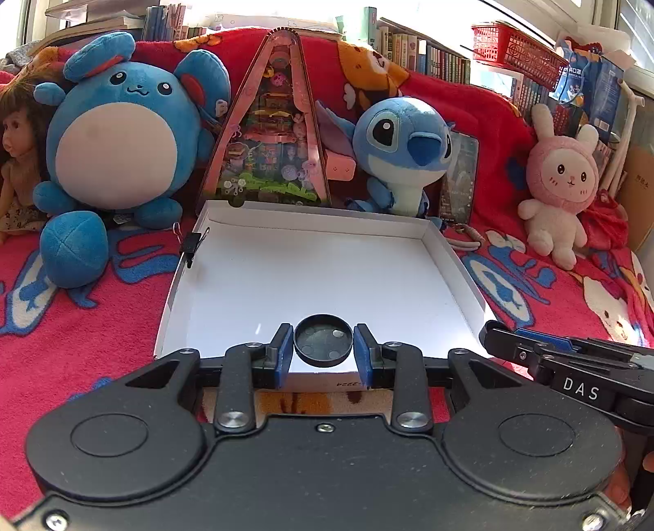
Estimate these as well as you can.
In camera coordinates, the spot at pixel (x=435, y=266) has a depth of 0.381m.
From the spot at pixel (x=274, y=299) to the spot at pixel (x=463, y=260) it is 0.282m.
Along the camera's viewing axis, the spot at pixel (x=274, y=299) is 0.285m out.
A string stretched from the spot at pixel (x=254, y=202) to the spot at pixel (x=313, y=361) would measure 0.256m.
